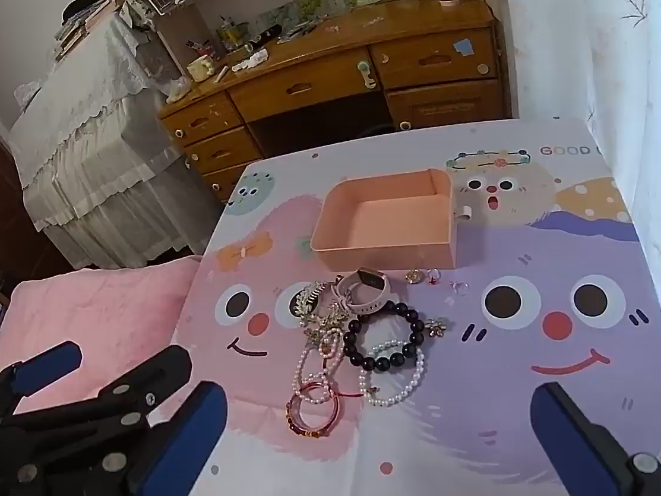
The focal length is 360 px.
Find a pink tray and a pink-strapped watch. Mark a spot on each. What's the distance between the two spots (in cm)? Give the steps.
Pink tray: at (385, 221), depth: about 50.5 cm
Pink-strapped watch: at (365, 288), depth: about 45.3 cm
Gap in the image plane: about 9.6 cm
Depth gap = 50.5 - 45.3 = 5.2 cm
Straight-line distance = sqrt(gap in the image plane^2 + depth gap^2) = sqrt(9.6^2 + 5.2^2) = 10.9 cm
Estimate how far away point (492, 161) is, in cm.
52.0
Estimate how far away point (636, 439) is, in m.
0.260
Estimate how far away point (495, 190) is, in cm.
48.3
